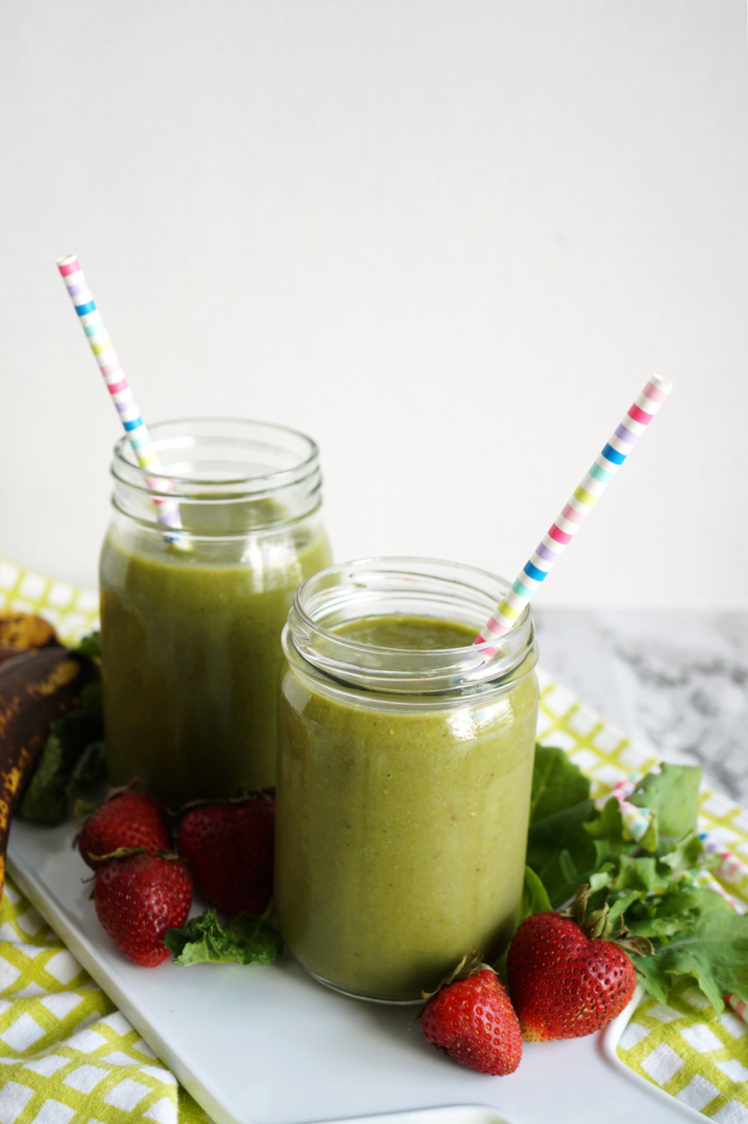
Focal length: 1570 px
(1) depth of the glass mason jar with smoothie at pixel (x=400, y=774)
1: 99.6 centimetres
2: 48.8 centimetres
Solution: 2
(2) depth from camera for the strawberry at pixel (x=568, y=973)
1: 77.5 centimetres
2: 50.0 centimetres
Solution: 2
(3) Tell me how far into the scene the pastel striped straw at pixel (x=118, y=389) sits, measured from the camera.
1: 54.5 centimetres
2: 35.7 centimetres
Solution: 1
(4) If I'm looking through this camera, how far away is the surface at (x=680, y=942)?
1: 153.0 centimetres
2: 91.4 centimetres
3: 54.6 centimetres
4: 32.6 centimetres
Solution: 3
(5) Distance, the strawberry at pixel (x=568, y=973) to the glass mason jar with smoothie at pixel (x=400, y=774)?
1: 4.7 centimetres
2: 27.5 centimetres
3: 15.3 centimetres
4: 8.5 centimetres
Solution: 4
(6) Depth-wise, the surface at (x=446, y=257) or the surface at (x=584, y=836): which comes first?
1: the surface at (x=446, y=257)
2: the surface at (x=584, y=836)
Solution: 2
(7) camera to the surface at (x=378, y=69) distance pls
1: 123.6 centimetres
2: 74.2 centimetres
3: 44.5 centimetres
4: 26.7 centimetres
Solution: 2
